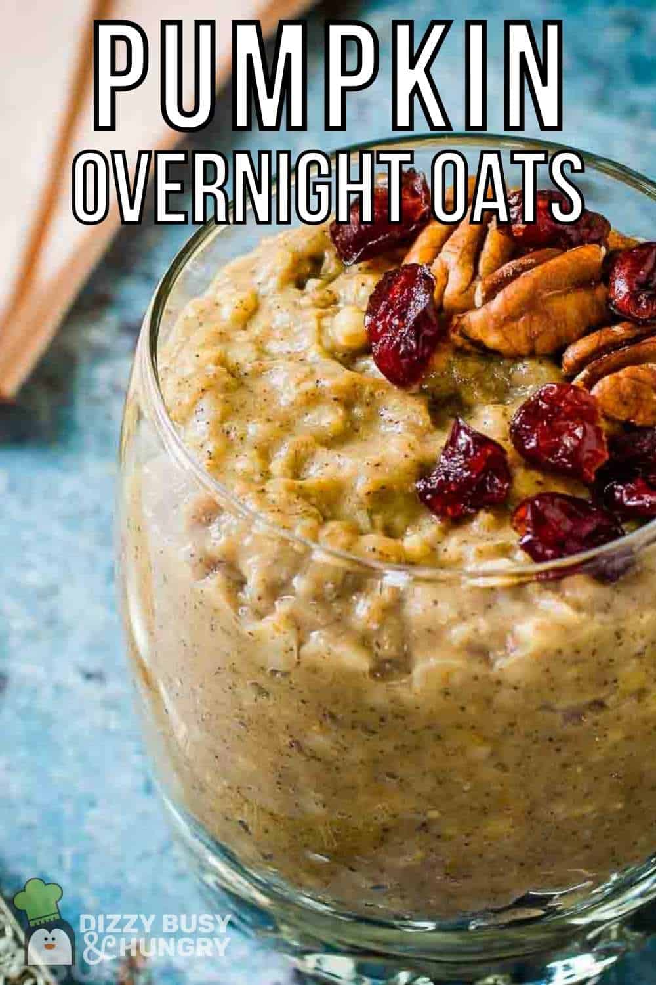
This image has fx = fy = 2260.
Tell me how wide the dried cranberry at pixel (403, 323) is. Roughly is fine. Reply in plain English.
About 0.01 m across.
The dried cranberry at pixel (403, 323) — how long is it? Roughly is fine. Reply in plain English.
I'd say 0.02 m.
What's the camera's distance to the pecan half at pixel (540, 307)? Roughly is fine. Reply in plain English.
0.34 m from the camera.
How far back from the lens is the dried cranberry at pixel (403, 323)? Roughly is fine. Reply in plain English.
Roughly 0.34 m.
